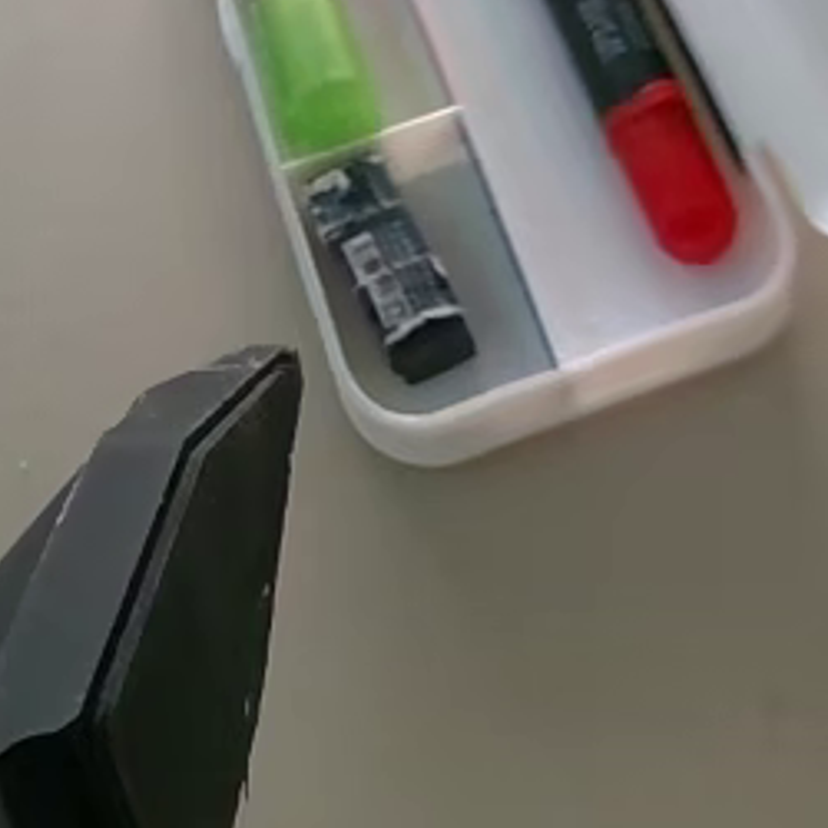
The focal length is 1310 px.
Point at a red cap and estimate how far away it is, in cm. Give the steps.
Location: (654, 137)
Edge pixels: (636, 98), (716, 258)
Span in pixels = sqrt((716 - 636)**2 + (258 - 98)**2) = 179 px
Physical span ~ 3.5 cm
Depth = focal length * physical span / span in pixels = 1310 * 3.5 / 179 = 25.6 cm
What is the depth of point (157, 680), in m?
0.09
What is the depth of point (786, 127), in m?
0.24
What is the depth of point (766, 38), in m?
0.24
